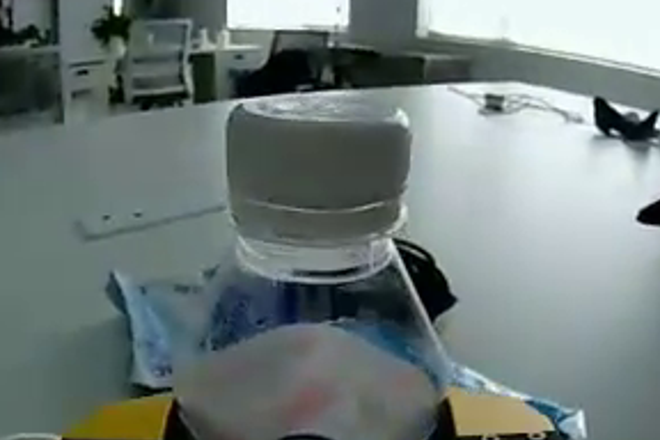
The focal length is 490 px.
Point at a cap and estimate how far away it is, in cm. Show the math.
Pixel: (315, 159)
Endpoints: (228, 168), (409, 168)
Size in the image = 409 - 228 = 181 px
Actual size ≈ 2.9 cm
Depth = focal length × actual size / size in the image = 490 × 2.9 / 181 = 7.9 cm
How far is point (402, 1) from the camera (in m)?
2.853
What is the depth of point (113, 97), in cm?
306.0
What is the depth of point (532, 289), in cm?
35.1
